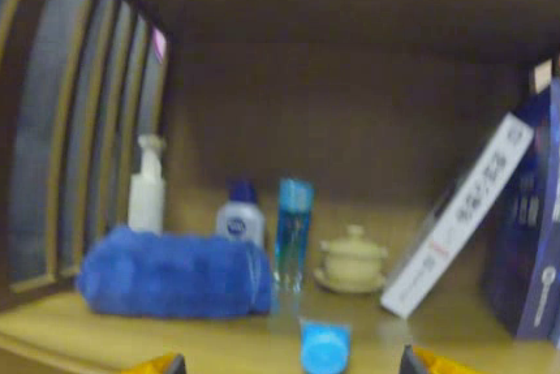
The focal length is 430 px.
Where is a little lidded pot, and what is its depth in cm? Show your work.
Location: (352, 258)
Edges: (320, 255), (385, 264)
Span in the image = sqrt((385 - 320)**2 + (264 - 255)**2) = 66 px
Actual span ~ 7.3 cm
Depth = focal length * actual span / span in the image = 430 * 7.3 / 66 = 47.6 cm
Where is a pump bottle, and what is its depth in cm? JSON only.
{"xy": [147, 187], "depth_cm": 48.5}
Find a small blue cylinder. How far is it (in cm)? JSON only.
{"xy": [324, 349], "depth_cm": 25.3}
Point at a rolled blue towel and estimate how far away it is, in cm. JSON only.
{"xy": [175, 274], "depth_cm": 33.9}
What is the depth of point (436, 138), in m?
0.556
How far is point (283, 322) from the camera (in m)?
0.363
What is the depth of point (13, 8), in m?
0.240
